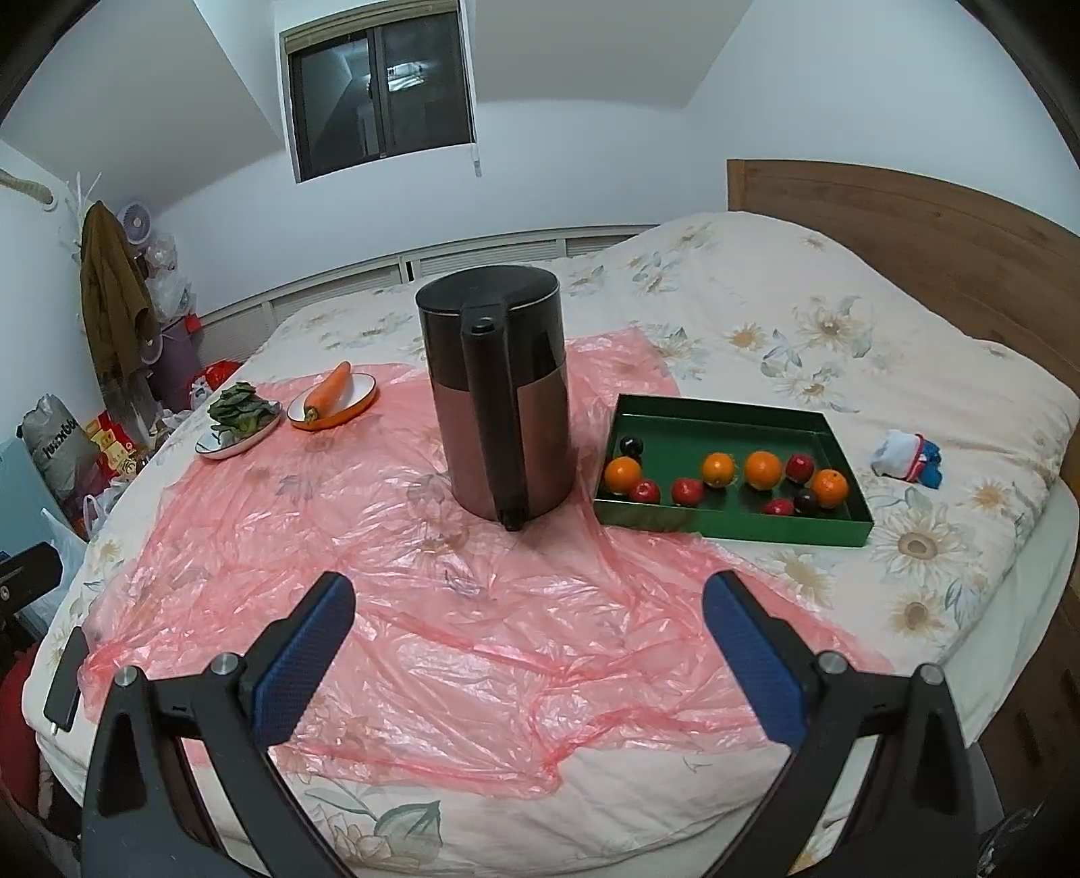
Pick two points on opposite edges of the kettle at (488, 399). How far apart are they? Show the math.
Actual span ≈ 12.4 cm
Endpoints: (436, 409), (566, 386)
Apparent span = √((566 - 436)² + (409 - 386)²) = 132 px
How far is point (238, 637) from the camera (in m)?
0.29
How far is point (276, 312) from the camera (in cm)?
187.0
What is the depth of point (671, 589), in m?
0.30
